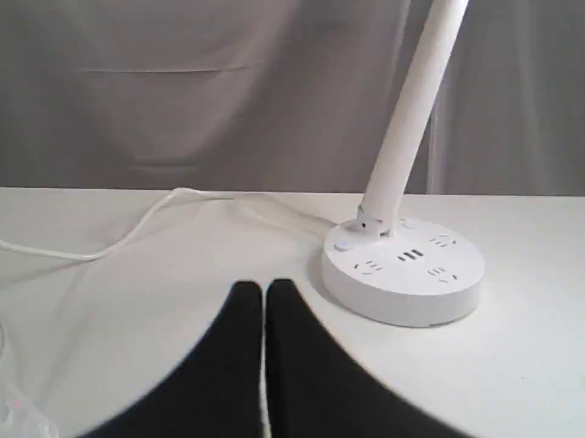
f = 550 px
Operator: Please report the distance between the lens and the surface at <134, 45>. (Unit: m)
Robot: 1.357 meters
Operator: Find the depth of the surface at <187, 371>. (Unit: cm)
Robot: 8.0 centimeters
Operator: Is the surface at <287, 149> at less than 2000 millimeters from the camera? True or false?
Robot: true
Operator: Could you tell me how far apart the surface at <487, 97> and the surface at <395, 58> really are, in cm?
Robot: 25.5 centimeters
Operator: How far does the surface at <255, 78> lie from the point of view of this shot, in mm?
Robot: 1386 millimeters
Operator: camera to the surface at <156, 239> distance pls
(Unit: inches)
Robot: 22.9 inches
